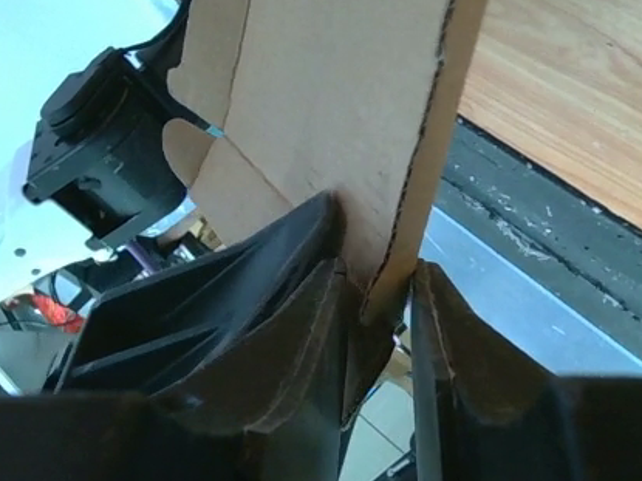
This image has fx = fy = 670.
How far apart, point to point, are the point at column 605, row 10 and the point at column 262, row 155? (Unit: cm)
10.2 centimeters
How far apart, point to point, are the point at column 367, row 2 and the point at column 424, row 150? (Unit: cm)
3.9 centimeters
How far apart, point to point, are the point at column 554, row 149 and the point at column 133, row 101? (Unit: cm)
23.7 centimeters
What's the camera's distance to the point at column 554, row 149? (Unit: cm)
22.9 centimeters, roughly.
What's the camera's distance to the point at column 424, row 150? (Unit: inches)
Somewhere near 5.3 inches.
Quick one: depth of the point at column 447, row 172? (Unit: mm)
Close to 332 millimeters.
